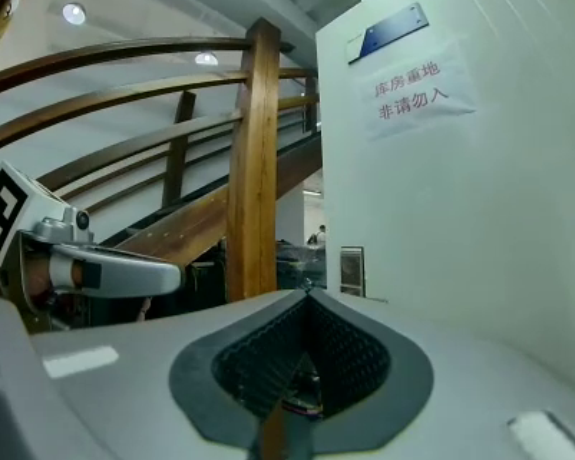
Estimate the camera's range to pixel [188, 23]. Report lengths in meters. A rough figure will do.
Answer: 1.32 m
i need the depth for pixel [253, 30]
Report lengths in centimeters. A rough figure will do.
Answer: 84 cm
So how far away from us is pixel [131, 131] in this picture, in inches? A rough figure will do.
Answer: 62 in
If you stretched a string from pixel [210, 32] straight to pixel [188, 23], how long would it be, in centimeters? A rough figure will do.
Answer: 22 cm
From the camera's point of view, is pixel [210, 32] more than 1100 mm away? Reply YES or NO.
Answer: YES
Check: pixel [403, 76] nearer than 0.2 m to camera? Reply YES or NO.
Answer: NO
